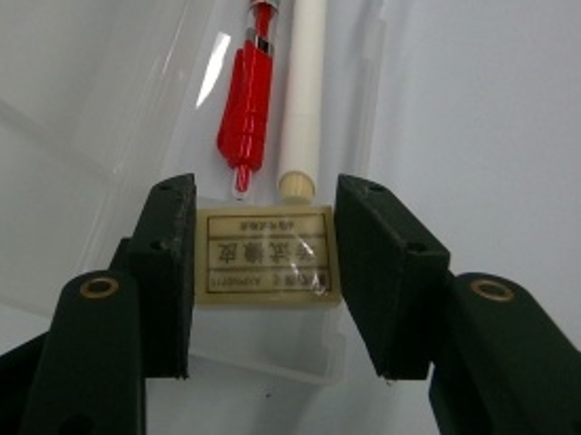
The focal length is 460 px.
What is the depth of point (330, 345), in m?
0.132
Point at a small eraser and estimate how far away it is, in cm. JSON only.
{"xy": [265, 246], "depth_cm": 10.1}
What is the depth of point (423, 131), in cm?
15.6
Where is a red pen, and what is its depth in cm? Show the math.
Pixel: (244, 125)
Endpoints: (236, 60), (272, 64)
Apparent span = √((272 − 236)² + (64 − 60)²) = 36 px
True span ≈ 1.3 cm
Distance = focal length × true span / apparent span = 460 × 1.3 / 36 = 16.6 cm
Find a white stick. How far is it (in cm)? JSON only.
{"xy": [298, 148], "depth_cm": 14.6}
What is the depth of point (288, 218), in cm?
10.4
